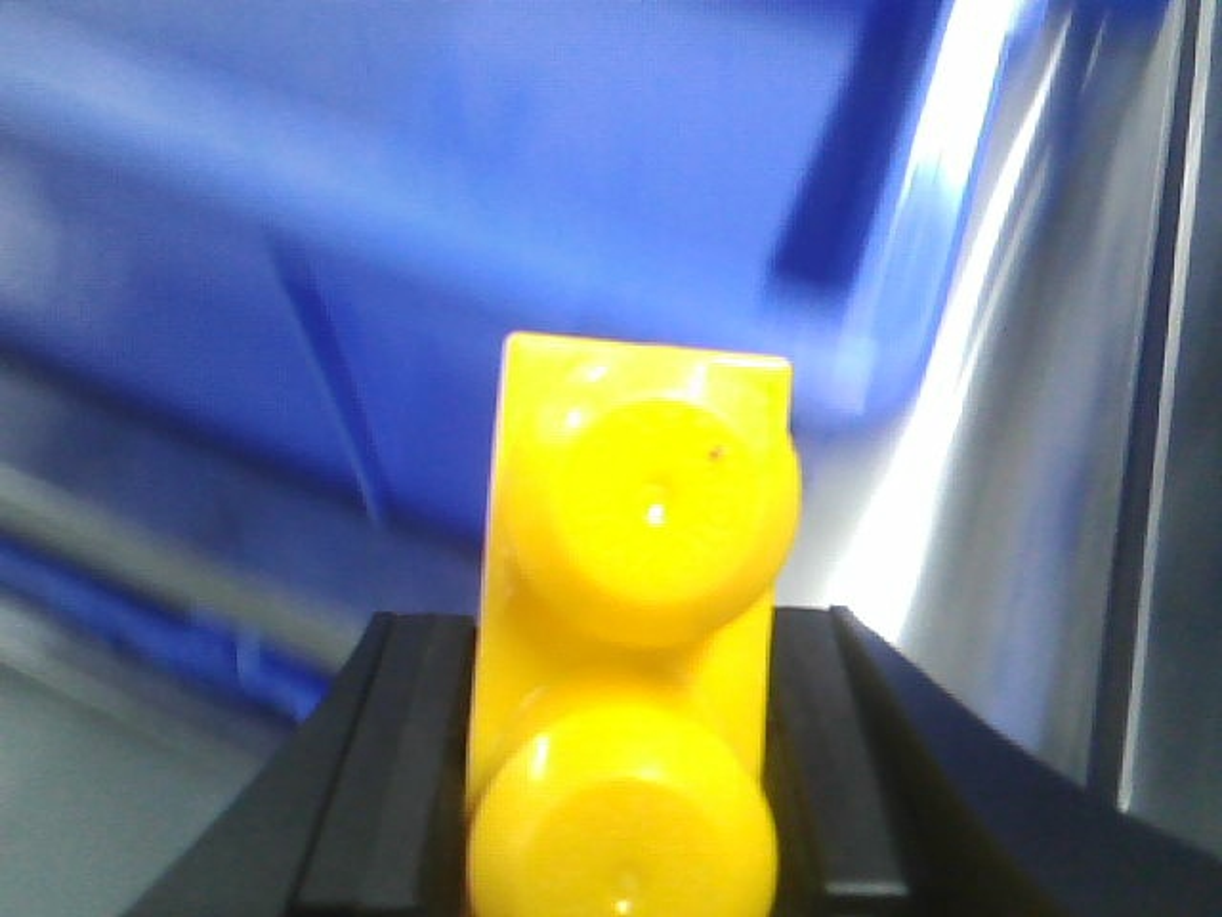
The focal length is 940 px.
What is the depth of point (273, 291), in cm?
25.3
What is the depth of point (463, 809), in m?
0.089
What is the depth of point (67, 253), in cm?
28.4
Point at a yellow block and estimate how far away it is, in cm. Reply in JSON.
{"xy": [642, 505], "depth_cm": 8.2}
